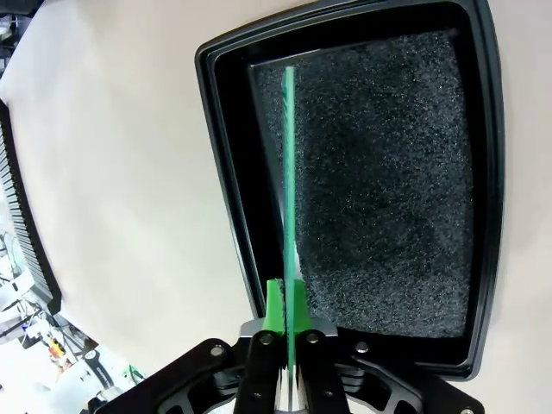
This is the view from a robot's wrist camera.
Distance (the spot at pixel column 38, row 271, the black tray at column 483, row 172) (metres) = 0.76
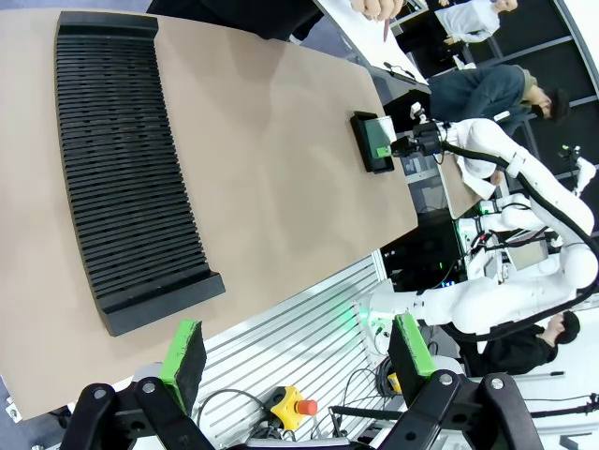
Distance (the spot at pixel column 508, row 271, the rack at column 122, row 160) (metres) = 3.30
